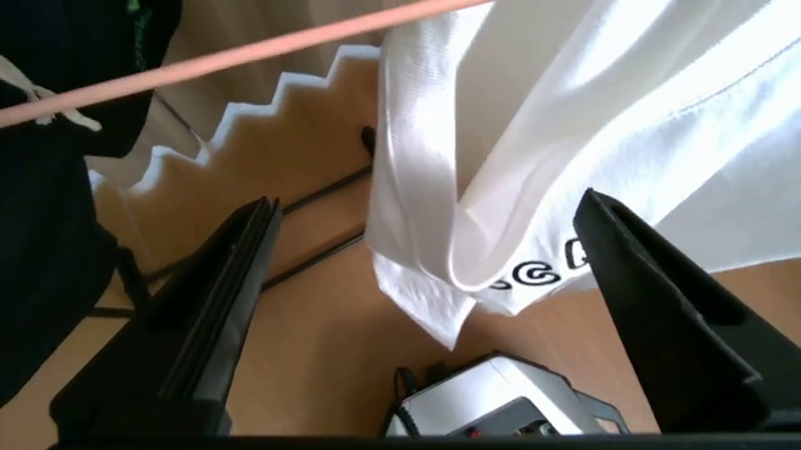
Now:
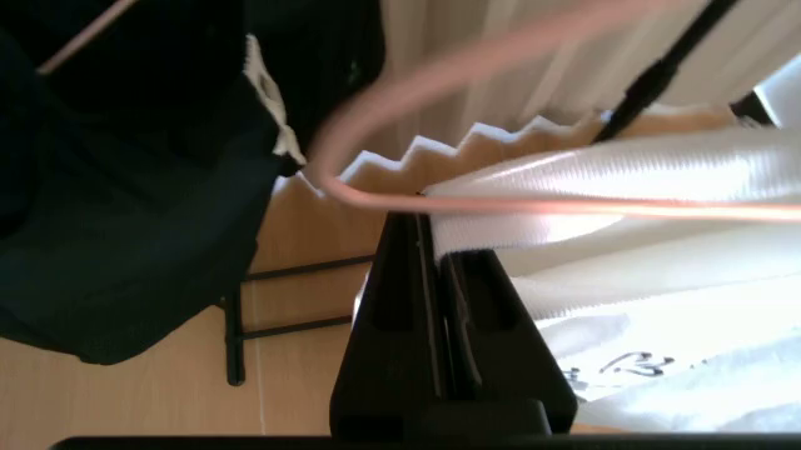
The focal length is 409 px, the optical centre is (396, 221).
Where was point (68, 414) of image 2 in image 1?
out of view
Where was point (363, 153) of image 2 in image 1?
[229, 106]
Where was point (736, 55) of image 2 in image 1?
out of view
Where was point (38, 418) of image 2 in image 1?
out of view
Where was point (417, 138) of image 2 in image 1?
[283, 75]
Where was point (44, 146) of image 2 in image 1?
out of view
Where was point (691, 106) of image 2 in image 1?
out of view
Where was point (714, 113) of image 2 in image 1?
out of view
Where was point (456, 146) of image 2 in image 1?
[326, 76]
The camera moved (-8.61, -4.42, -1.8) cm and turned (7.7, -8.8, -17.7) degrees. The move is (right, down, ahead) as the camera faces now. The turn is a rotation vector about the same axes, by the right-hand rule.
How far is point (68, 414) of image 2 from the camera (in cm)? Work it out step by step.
In image 1: out of view, so can't triangulate
Depth by eye ≈ 103.8 cm
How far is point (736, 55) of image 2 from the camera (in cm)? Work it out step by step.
In image 1: out of view, so can't triangulate
Depth by eye ≈ 97.8 cm
